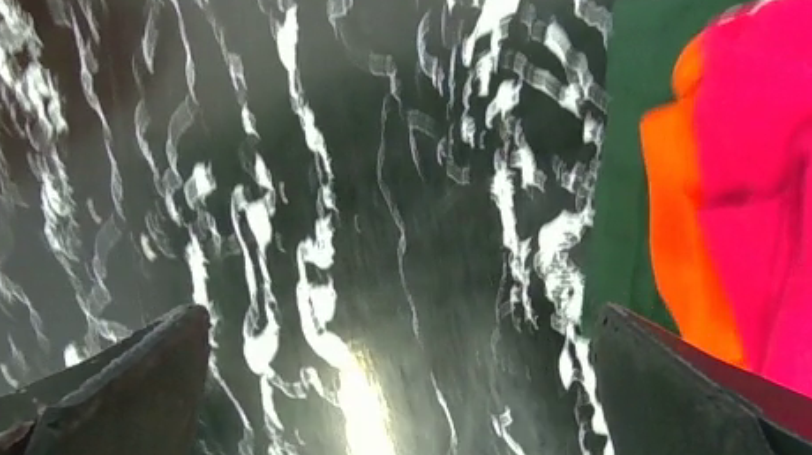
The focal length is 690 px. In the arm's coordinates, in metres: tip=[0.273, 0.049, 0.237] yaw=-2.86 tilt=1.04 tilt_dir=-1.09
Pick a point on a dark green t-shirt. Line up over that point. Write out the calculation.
Dark green t-shirt: pixel (654, 29)
Going straight down, the gripper lands at: (541, 321)
Error right in the image ≈ 0.064 m
Error up in the image ≈ 0.144 m
Image right, in the arm's axes = (cos(yaw), sin(yaw)) = (cos(-2.86), sin(-2.86)) = (-0.961, -0.278)
Image up, in the arm's axes = (-sin(yaw), cos(yaw)) = (0.278, -0.961)
Move = error right × image right + error up × image up = 0.064 × (-0.961, -0.278) + 0.144 × (0.278, -0.961) = (-0.021, -0.156) m
Goal = tip + move = (0.273, 0.049) + (-0.021, -0.156) = (0.252, -0.107) m
Distance to move = √((-0.021)² + (-0.156)²) = 0.157 m
Lined up before the move (within 0.02 m)? 0.157 ≥ 0.02, so no
